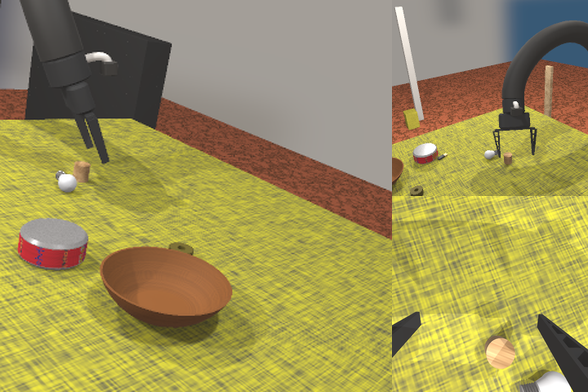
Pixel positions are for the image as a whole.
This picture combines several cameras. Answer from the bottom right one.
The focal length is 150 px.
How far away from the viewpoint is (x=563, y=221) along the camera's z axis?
0.215 m

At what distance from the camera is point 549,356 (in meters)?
0.181

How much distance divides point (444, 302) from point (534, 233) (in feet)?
0.488

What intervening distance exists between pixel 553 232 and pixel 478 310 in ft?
0.484

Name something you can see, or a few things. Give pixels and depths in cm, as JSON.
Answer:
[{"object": "bulb", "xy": [547, 384], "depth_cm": 15.3}, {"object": "cylinder", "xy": [499, 352], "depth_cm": 14.8}]

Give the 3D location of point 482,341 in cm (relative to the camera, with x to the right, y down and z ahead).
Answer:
(-0.9, 5.5, 17.7)

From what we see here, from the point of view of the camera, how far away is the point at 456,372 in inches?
6.65

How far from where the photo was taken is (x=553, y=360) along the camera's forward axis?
0.181 metres

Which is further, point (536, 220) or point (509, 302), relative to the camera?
point (536, 220)

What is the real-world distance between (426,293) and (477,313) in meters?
0.064

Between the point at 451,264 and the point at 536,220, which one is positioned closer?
the point at 451,264

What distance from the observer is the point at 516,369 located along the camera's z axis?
17.5 centimetres

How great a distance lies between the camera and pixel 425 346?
0.560ft

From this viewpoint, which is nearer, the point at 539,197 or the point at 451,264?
the point at 451,264

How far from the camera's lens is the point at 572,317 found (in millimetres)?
192

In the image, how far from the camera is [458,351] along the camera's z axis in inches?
6.81

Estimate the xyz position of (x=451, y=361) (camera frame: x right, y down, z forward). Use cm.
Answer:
(-4.3, 7.5, 17.0)

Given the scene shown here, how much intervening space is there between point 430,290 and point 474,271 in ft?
0.189
